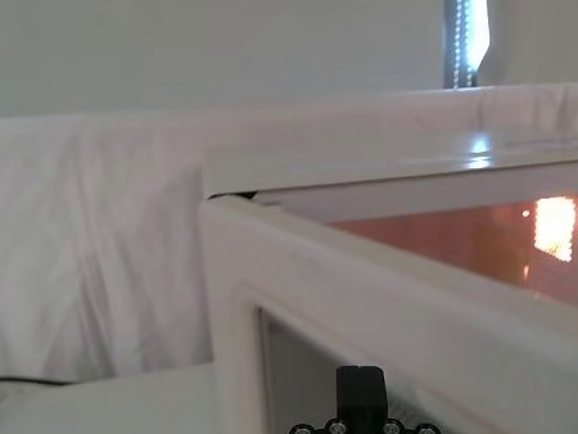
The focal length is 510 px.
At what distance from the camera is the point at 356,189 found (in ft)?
1.096

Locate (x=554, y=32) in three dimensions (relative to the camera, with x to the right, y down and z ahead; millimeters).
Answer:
(506, -353, 919)

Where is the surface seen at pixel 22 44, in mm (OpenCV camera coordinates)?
(-406, -265, 797)

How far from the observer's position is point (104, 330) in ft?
2.194

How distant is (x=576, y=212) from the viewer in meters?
0.382

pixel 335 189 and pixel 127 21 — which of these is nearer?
pixel 335 189

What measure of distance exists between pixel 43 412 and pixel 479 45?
34.53 inches

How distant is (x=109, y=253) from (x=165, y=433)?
9.45 inches

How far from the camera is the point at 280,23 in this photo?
0.853 m

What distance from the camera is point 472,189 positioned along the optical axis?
350 mm

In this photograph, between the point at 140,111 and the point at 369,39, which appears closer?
the point at 140,111

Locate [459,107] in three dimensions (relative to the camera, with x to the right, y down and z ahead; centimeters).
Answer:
(23.7, -15.3, 68.6)

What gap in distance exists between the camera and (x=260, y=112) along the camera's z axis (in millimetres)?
647

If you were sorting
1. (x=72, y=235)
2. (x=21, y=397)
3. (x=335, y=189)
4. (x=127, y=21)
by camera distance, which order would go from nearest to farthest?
(x=335, y=189), (x=21, y=397), (x=72, y=235), (x=127, y=21)

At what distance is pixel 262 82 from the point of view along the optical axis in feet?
2.855

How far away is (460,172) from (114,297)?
47.9 centimetres

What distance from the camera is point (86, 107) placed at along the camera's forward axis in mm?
829

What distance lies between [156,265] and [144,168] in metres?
0.123

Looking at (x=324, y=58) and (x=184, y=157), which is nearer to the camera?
(x=184, y=157)

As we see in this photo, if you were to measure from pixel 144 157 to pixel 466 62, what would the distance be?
2.028ft

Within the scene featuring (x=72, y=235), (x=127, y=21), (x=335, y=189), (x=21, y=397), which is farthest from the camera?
(x=127, y=21)

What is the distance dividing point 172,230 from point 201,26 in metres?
0.376

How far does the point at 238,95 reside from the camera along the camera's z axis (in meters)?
0.869
